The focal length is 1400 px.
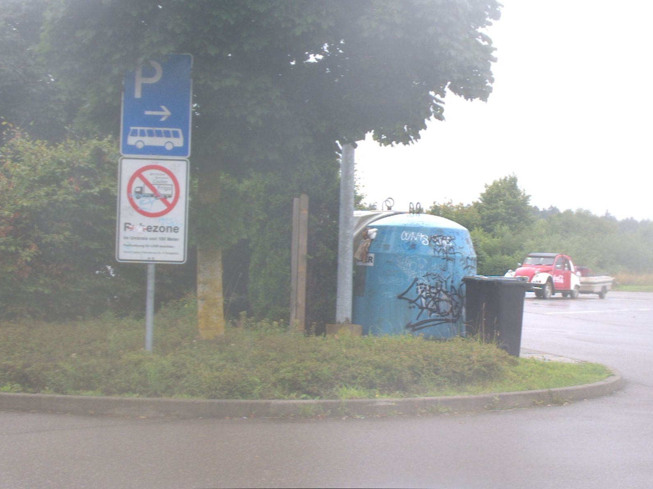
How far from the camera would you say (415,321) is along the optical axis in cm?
1642

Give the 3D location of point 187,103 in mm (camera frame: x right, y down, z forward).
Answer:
(-1190, -1203, 11947)

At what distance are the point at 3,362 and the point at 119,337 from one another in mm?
1842

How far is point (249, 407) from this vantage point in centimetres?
1081

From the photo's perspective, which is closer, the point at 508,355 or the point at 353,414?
the point at 353,414

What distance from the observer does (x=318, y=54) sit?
12.3 meters

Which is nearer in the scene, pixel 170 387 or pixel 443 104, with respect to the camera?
pixel 170 387

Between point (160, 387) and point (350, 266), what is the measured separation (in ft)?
18.6

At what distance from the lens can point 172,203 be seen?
39.2 ft

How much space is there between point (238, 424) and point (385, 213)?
305 inches

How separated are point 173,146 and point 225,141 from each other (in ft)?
1.58

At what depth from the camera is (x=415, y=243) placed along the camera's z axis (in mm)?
16506

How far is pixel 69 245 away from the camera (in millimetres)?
16278

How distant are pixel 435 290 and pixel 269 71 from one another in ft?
17.3

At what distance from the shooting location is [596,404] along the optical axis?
12479 mm

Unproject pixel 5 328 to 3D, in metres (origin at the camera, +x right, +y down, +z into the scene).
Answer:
(-3.45, 0.90, 14.97)

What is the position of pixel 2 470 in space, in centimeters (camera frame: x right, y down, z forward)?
(-198, 137, 854)

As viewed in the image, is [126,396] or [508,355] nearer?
[126,396]

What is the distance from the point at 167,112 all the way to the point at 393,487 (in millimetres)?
4918

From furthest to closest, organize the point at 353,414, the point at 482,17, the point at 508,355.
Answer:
the point at 508,355 > the point at 482,17 > the point at 353,414

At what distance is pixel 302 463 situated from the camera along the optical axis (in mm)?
8940

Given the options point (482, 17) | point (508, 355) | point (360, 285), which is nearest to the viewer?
point (482, 17)

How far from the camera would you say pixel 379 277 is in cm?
1671
